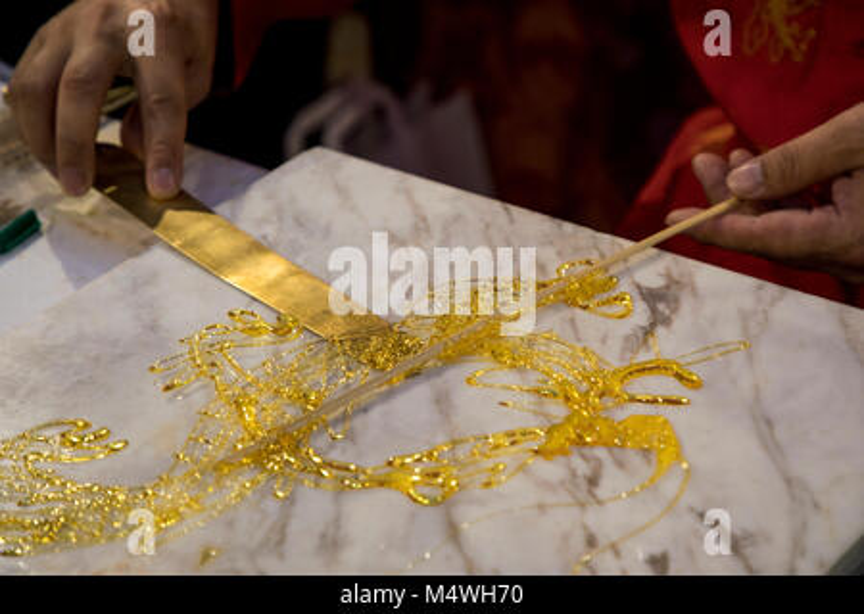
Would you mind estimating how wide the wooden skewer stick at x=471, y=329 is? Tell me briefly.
Looks like 0.3 cm.
